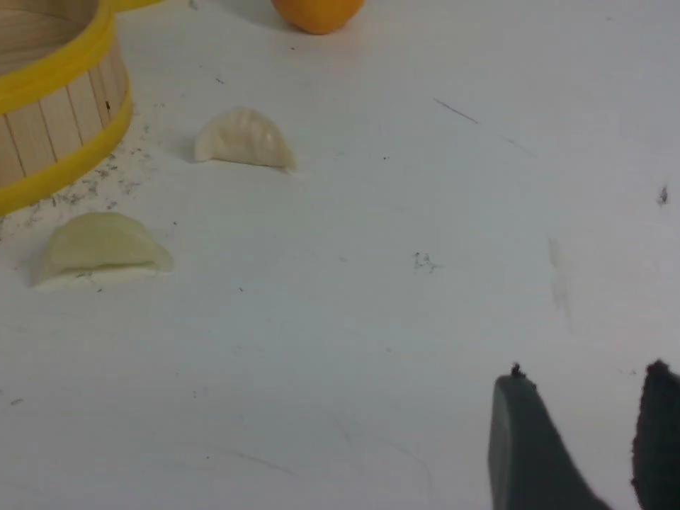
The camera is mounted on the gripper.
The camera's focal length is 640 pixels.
A string stretched from pixel (142, 367) to pixel (679, 50) would measure 44.0 cm.
The camera is separated from pixel (455, 394) by 25.3 cm.
Measured in 3D, the distance from pixel (625, 483) to pixel (525, 454) is 16.8 cm.
Of the two, pixel (142, 367) and pixel (525, 454), the farther is pixel (142, 367).
distance from pixel (639, 71) to pixel (455, 394) is roughly 31.5 cm
Between pixel (679, 50) and pixel (625, 483), the one that lies farther from the camera is pixel (679, 50).
